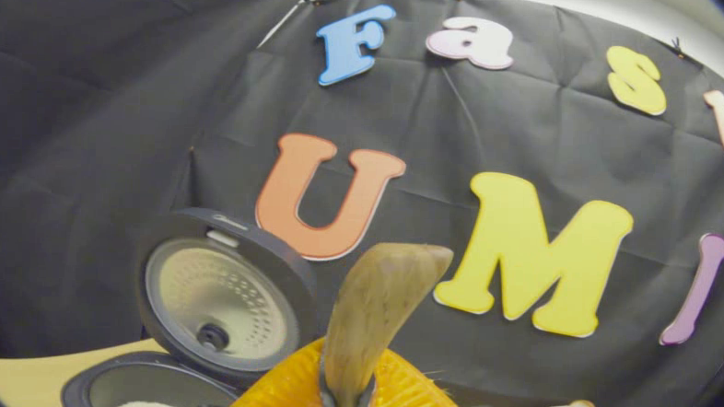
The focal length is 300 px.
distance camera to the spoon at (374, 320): 9.0 cm
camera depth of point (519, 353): 44.0 cm
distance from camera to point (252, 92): 85.7 cm
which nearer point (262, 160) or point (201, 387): Point (201, 387)
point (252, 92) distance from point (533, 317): 99.4 cm
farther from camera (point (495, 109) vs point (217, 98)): Point (217, 98)
